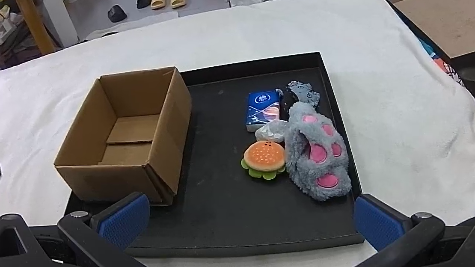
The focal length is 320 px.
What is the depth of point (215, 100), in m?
0.559
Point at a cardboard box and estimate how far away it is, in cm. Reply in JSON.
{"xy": [124, 143], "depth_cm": 50.2}
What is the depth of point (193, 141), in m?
0.498
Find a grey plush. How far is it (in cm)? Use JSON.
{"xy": [300, 132], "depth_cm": 39.1}
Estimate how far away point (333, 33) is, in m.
0.676
